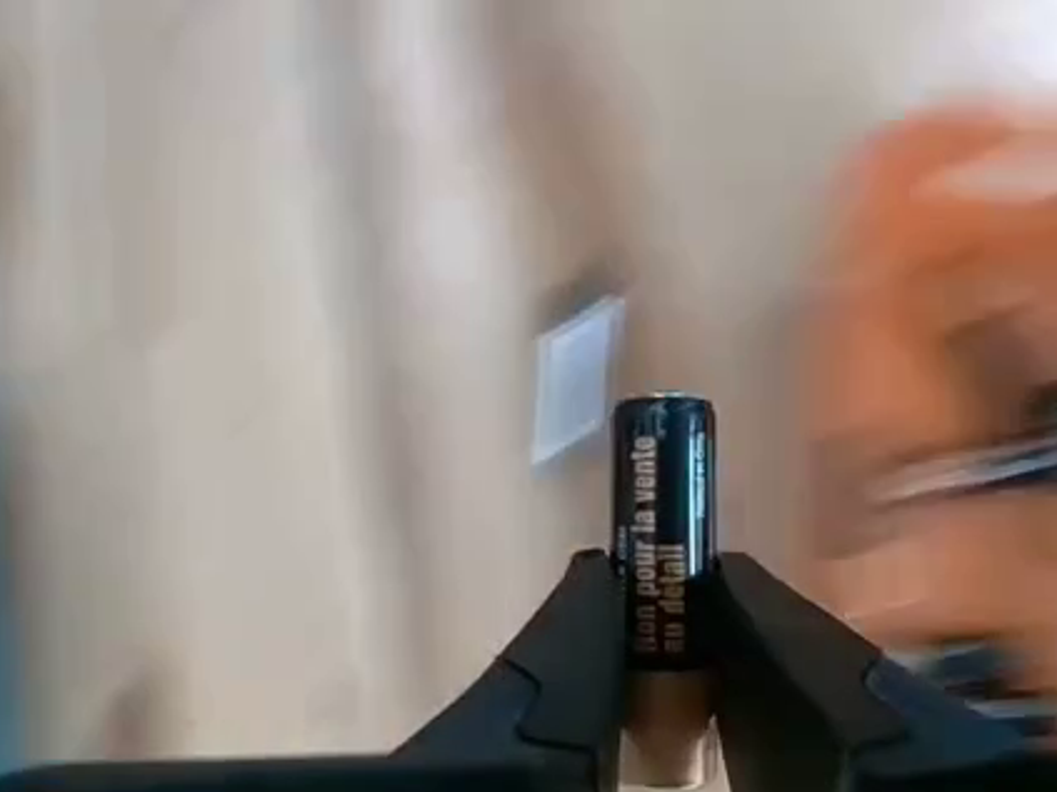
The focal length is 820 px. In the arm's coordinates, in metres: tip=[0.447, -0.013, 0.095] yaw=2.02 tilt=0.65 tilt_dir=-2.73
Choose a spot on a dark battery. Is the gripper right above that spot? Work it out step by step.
Dark battery: pixel (660, 530)
Spot straight below the gripper: (669, 591)
Error right in the picture ≈ -0.003 m
Error up in the picture ≈ 0.006 m
Picture right, in the arm's axes = (cos(yaw), sin(yaw)) = (cos(2.02), sin(2.02)) = (-0.434, 0.901)
Picture up, in the arm's axes = (-sin(yaw), cos(yaw)) = (-0.901, -0.434)
Move = error right × picture right + error up × picture up = -0.003 × (-0.434, 0.901) + 0.006 × (-0.901, -0.434) = (-0.004, -0.005) m
New position = tip + move = (0.447, -0.013) + (-0.004, -0.005) = (0.443, -0.018) m
Distance to move = √((-0.004)² + (-0.005)²) = 0.006 m
Lined up (within 0.02 m)? 0.006 < 0.02, so yes
